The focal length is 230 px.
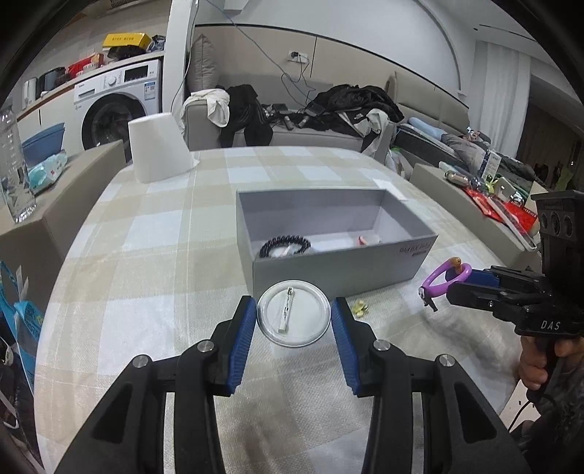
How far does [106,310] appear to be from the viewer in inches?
5.86

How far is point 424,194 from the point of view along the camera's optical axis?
45.5 centimetres

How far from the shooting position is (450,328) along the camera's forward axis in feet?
0.59

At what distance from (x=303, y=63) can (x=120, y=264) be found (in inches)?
79.26

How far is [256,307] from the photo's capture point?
4.77 inches

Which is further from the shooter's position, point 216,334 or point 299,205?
point 299,205

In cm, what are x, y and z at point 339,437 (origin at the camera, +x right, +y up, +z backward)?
(3.1, -12.5, -10.7)

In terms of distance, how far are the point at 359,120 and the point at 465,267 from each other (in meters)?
1.45

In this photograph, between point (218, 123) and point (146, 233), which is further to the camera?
point (218, 123)

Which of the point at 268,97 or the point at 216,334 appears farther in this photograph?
the point at 268,97

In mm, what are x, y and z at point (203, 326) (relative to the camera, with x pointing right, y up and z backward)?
(-71, -62, -162)

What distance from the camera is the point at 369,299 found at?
204 mm

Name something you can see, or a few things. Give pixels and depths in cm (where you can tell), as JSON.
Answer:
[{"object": "open grey box", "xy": [339, 263], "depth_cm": 16.3}, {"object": "water bottle", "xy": [15, 175]}, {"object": "white paper roll", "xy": [159, 151], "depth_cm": 32.4}, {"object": "round white badge", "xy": [294, 314], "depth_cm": 12.2}, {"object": "small yellow trinket", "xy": [360, 308], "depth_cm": 18.9}, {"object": "checked tablecloth", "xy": [146, 255], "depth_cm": 21.0}]

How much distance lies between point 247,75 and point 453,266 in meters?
1.83

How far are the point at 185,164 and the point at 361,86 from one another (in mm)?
2088

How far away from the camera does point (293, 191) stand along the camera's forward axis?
0.22 metres

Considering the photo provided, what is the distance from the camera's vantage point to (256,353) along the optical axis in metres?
0.15

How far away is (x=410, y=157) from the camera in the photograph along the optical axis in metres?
1.80
